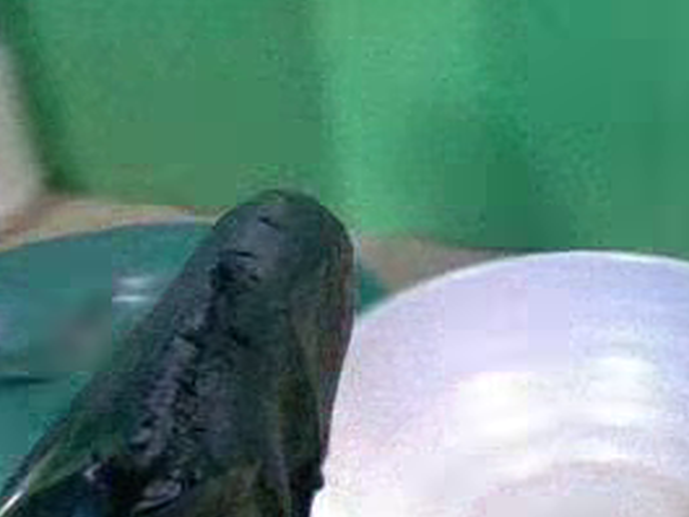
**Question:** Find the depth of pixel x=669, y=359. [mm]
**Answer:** 321 mm.

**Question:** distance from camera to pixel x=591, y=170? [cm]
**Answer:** 42.5 cm.

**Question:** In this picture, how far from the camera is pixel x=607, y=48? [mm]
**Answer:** 399 mm.

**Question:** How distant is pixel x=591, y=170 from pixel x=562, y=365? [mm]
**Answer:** 121 mm.

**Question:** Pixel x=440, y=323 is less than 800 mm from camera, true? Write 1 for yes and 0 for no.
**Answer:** 1

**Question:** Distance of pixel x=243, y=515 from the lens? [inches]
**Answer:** 2.8 in.

